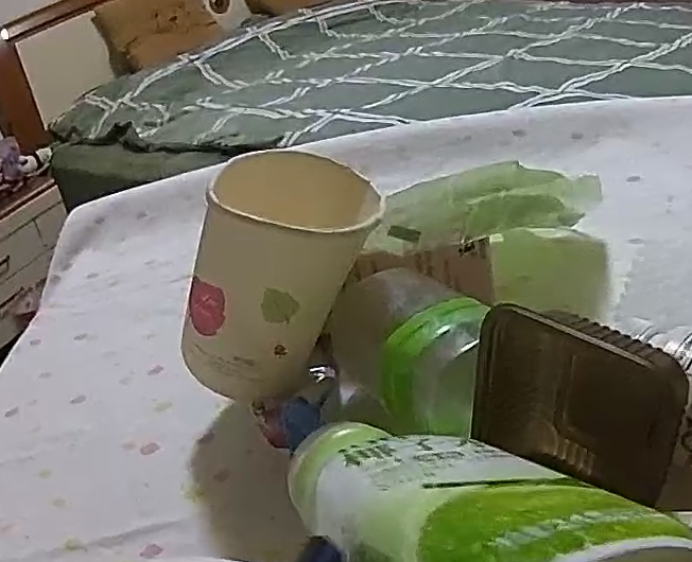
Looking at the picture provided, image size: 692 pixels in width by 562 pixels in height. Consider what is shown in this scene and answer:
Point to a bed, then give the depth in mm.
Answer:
[467, 63], 1628 mm

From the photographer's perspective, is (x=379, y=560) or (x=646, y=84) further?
(x=646, y=84)

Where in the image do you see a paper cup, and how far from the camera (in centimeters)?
(274,284), 23.1 centimeters

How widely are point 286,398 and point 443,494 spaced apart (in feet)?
0.526

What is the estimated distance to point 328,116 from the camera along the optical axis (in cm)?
138.3

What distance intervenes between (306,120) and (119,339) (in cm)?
107.8

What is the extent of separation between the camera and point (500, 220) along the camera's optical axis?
0.268 m

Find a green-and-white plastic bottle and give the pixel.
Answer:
[476,528]

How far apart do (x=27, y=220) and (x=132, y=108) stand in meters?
0.462

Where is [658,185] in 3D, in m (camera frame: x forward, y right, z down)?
(0.396, 0.203, -0.070)

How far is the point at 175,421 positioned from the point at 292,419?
0.093 m

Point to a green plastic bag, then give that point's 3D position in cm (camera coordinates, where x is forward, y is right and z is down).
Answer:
[499, 195], at (27.0, 6.3, -3.7)

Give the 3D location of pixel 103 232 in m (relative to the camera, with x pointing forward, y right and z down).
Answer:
(0.521, -0.205, -0.045)

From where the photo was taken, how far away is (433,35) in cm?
208.0

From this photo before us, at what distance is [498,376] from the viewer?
205 mm

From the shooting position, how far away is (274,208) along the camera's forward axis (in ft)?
0.830

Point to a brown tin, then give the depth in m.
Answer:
(573, 390), 0.188 m

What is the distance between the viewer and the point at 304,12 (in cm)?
254.7

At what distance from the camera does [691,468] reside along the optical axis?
7.36 inches

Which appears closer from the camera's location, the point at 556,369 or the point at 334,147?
the point at 556,369

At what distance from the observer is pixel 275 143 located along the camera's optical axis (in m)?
1.317

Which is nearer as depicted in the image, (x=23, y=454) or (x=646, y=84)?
(x=23, y=454)
